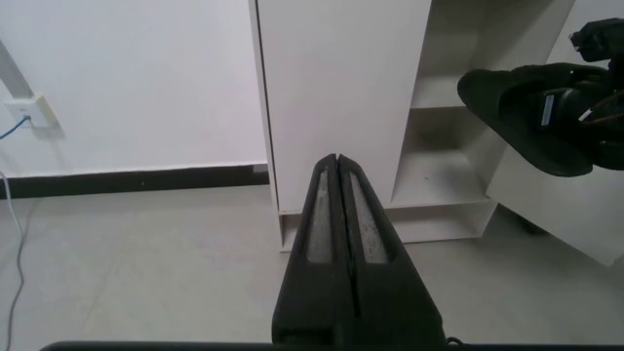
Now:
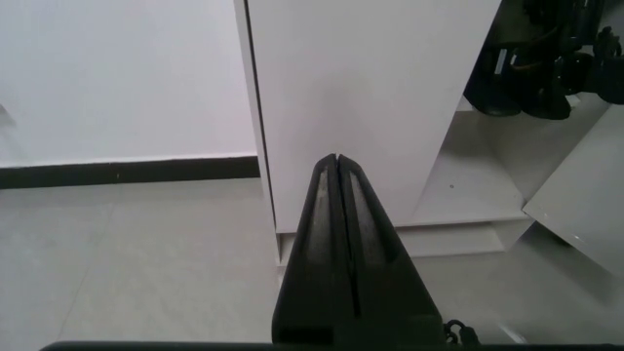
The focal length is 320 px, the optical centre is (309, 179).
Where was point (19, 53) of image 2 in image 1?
[80, 79]
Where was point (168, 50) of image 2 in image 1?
[194, 74]
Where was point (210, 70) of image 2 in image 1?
[226, 90]
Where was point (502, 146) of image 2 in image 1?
[466, 146]
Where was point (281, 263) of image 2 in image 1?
[284, 248]
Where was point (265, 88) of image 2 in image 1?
[273, 85]
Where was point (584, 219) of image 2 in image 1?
[527, 192]
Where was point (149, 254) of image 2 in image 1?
[170, 245]
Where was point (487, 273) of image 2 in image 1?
[463, 255]
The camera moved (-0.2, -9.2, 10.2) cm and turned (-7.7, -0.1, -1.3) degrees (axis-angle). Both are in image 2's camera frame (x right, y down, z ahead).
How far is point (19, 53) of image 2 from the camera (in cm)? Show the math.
In image 1: (80, 79)
Lens distortion: small
With the camera's turn undone = (80, 79) rotated by (7.7, 0.1, 1.3) degrees = (71, 24)
Disparity in x = 71 - 19 = 52 px
Pixels from centre = 71 - 309 = -238 px
Depth = (focal length * move right - pixels from centre * move ahead) / disparity = (320 * (-0.2) - (-238) * 10.2) / 52 = (-64 - (-2427.6)) / 52 = 2363.6 / 52 = 45.5 cm
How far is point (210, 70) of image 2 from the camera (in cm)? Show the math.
In image 1: (226, 90)
Lens distortion: small
With the camera's turn undone = (226, 90) rotated by (7.7, 0.1, 1.3) degrees = (225, 40)
Disparity in y = 40 - 70 = -30 px
Pixels from centre = 40 - 179 = -139 px
Depth = (focal length * move down - pixels from centre * move ahead) / disparity = (320 * (-9.2) - (-139) * 10.2) / (-30) = (-2944 - (-1417.8)) / (-30) = -1526.2 / (-30) = 50.9 cm
